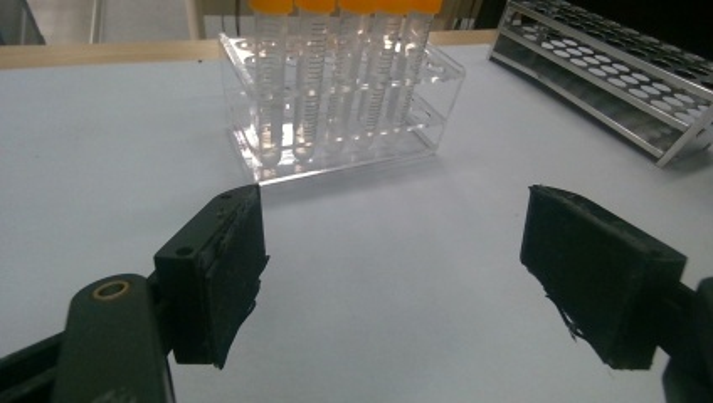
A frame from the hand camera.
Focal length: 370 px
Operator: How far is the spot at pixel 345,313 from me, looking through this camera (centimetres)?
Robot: about 18.9 centimetres
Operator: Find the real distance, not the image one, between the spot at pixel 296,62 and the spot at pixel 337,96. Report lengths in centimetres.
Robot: about 3.2 centimetres
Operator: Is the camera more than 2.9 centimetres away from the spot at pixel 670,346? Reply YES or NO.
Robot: YES
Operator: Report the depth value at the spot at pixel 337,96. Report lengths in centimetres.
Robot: about 22.9 centimetres
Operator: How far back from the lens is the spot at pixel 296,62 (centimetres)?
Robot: about 21.2 centimetres
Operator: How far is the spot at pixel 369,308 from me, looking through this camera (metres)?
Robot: about 0.193 metres
